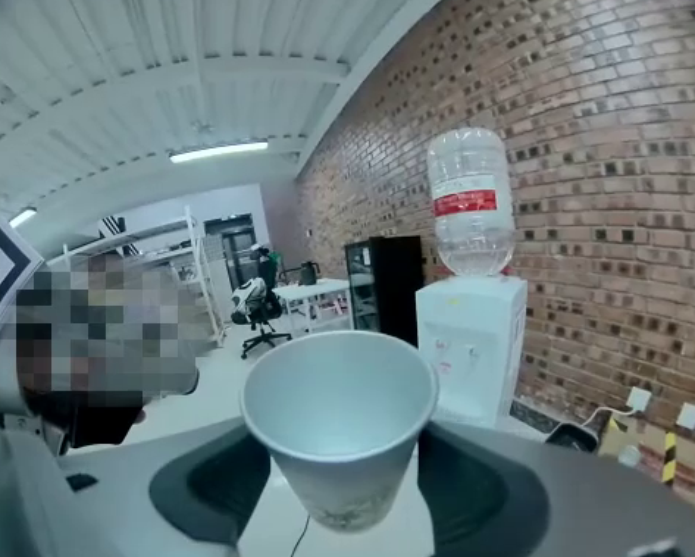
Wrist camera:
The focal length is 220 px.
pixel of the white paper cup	(x=341, y=418)
